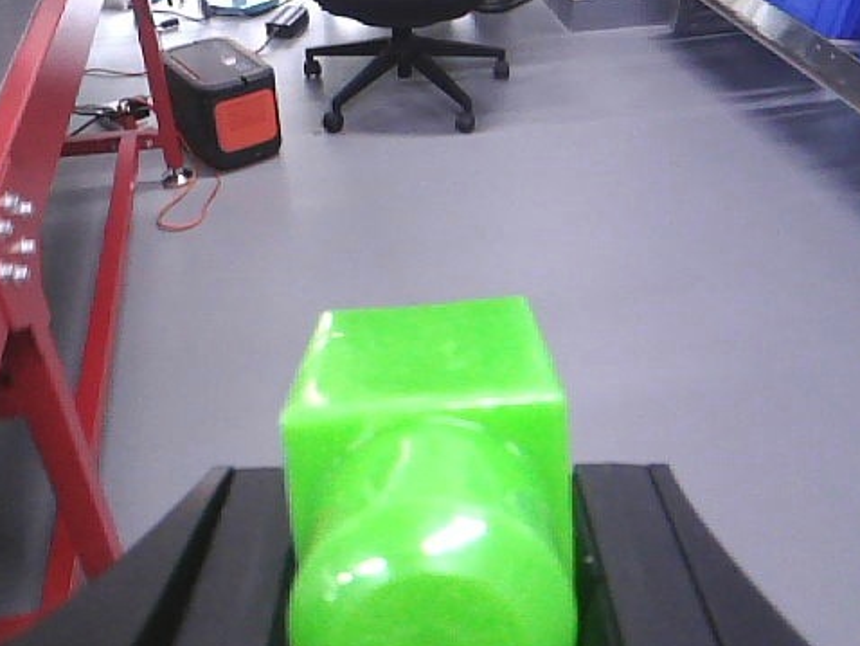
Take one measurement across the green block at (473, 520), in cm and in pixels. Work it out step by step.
True size ≈ 3.1 cm
Edges: (292, 526), (573, 518)
Size in pixels = √((573 - 292)² + (526 - 518)²) = 281 px
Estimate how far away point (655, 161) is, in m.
2.301
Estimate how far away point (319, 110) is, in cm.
256.9
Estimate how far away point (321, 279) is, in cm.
192.0
